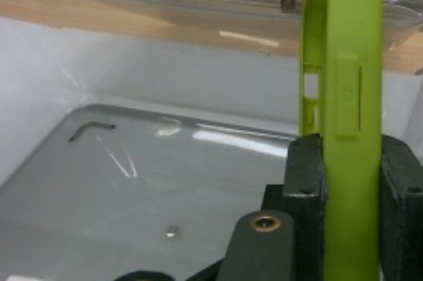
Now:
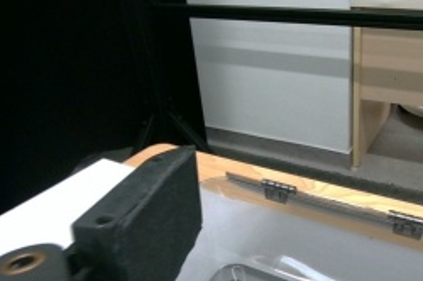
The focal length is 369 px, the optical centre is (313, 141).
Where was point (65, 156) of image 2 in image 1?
out of view
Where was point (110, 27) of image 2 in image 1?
out of view
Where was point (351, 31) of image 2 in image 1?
out of view
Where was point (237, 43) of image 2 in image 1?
out of view
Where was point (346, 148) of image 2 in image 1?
out of view
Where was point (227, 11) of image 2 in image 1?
out of view
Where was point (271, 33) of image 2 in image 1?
out of view
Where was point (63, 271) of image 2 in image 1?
on the gripper
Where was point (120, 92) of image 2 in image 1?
out of view
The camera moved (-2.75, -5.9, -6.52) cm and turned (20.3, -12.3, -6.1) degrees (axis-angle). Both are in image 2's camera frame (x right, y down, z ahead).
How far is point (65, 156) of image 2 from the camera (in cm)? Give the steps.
In image 1: out of view, so can't triangulate
Estimated depth ≈ 132.9 cm
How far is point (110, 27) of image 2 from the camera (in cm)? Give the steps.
In image 1: out of view, so can't triangulate
Estimated depth ≈ 135.1 cm
